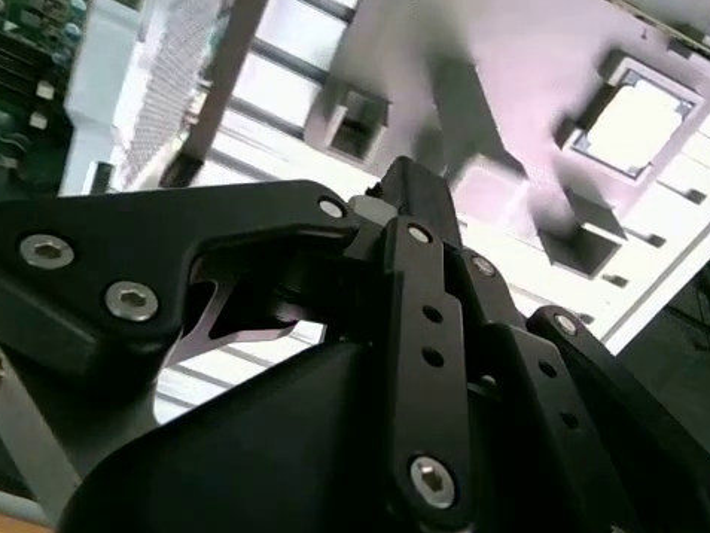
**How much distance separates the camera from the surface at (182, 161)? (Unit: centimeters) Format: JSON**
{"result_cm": 36.1}

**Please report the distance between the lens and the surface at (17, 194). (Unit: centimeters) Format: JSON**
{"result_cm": 30.9}

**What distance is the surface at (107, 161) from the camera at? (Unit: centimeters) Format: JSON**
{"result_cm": 21.8}

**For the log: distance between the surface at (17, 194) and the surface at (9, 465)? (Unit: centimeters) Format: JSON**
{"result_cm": 26.5}

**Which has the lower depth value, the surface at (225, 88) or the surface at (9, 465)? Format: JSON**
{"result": "surface at (9, 465)"}

